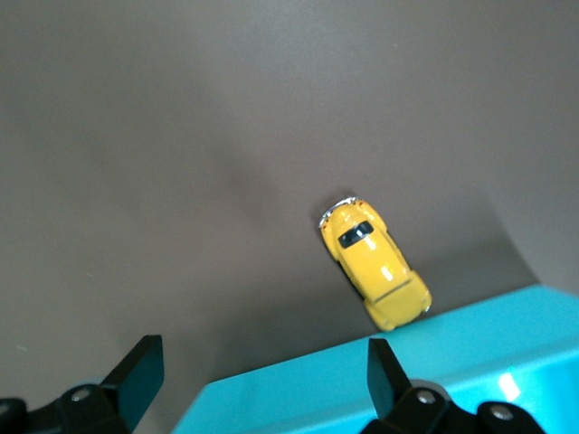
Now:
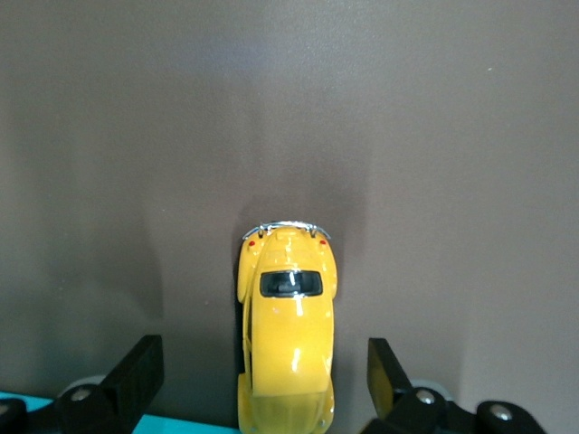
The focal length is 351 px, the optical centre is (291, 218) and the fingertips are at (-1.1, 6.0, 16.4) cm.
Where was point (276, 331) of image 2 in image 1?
[361, 261]
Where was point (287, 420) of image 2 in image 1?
[400, 308]
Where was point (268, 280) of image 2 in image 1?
[343, 239]
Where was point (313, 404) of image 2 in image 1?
[409, 292]
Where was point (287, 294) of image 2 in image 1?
[355, 240]
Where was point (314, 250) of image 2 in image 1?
[358, 210]
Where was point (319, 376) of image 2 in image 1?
[403, 275]
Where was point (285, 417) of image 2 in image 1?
[398, 306]
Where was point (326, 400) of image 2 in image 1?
[419, 288]
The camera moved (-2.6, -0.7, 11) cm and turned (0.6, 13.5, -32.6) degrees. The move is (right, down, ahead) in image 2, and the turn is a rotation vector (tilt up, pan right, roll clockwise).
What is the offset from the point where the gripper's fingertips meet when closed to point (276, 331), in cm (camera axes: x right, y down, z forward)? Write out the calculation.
Same point in image 1: (361, 261)
Lens distortion: small
Without the rotation = (361, 261) rotated by (-0.6, -13.5, 32.6) degrees = (247, 272)
Disparity in y = 272 − 331 = -59 px
Pixels from centre = 272 − 218 = 54 px
Depth = (focal length × move down − pixels from centre × move ahead) ÷ disparity = (351 × (-0.7) − 54 × 11) ÷ (-59) = (-245.7 − 594) ÷ (-59) = -839.7 ÷ (-59) = 14.2 cm
Right of the camera = (x − centre x) × depth ÷ focal length = (276 − 291) × 14.2 ÷ 351 = -0.6 cm
Down from the camera = (y − centre y) × depth ÷ focal length = (331 − 218) × 14.2 ÷ 351 = 4.6 cm
Offset = (right, down, depth) − fingertips = (-0.6, 4.6, 14.2) − (-1.1, 6.0, 16.4) = (0.5, -1.4, -2.2) cm
Between the fingers? maybe
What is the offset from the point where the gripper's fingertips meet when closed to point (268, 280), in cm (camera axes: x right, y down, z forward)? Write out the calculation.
Same point in image 1: (343, 239)
Lens distortion: small
Without the rotation = (343, 239) rotated by (-0.6, -13.5, 32.6) degrees = (244, 244)
Disparity in y = 244 − 280 = -36 px
Pixels from centre = 244 − 218 = 26 px
Depth = (focal length × move down − pixels from centre × move ahead) ÷ disparity = (351 × (-0.7) − 26 × 11) ÷ (-36) = (-245.7 − 286) ÷ (-36) = -531.7 ÷ (-36) = 14.8 cm
Right of the camera = (x − centre x) × depth ÷ focal length = (268 − 291) × 14.8 ÷ 351 = -1.0 cm
Down from the camera = (y − centre y) × depth ÷ focal length = (280 − 218) × 14.8 ÷ 351 = 2.6 cm
Offset = (right, down, depth) − fingertips = (-1.0, 2.6, 14.8) − (-1.1, 6.0, 16.4) = (0.1, -3.4, -1.6) cm
Between the fingers? no
